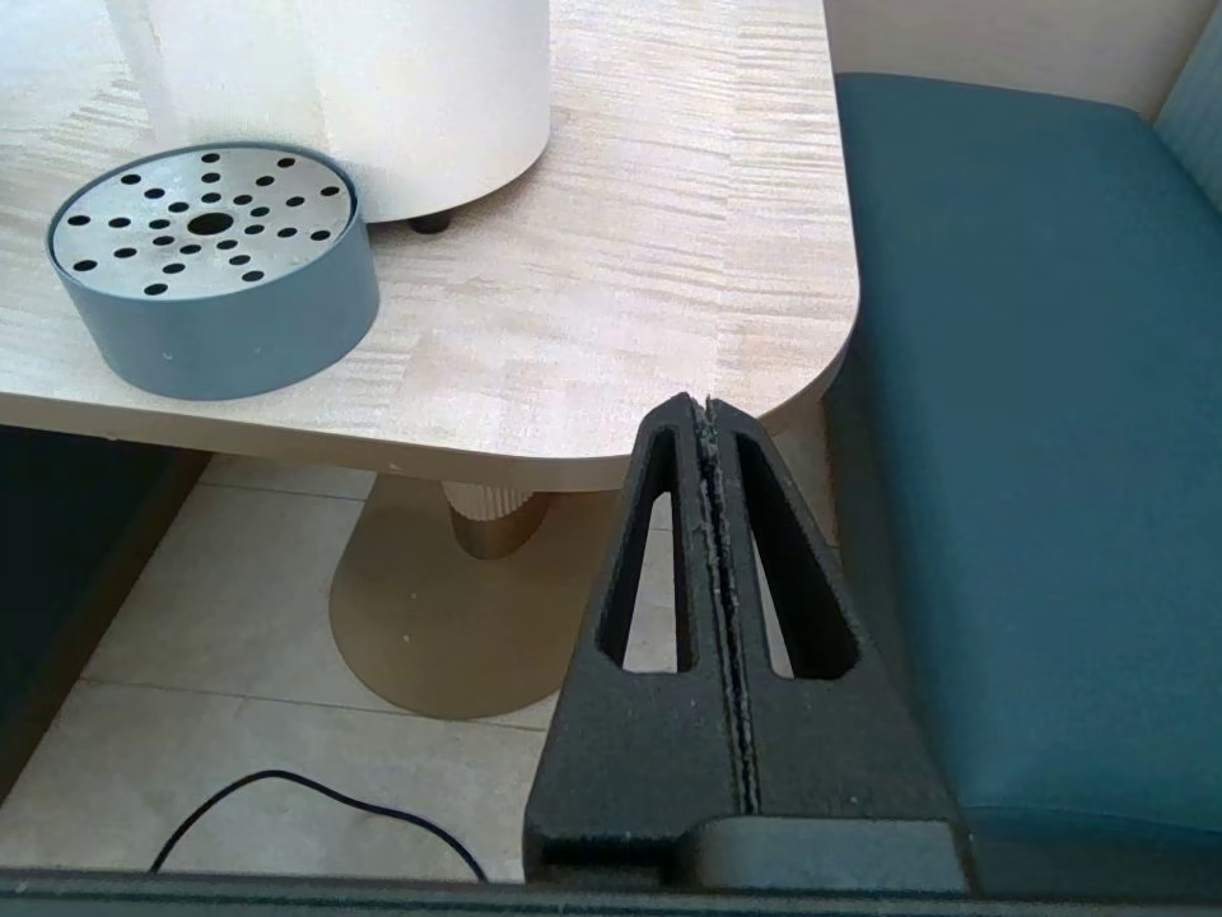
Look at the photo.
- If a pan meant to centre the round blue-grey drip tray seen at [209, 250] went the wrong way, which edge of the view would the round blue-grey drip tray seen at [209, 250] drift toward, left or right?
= left
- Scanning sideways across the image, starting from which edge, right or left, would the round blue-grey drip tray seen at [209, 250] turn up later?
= right
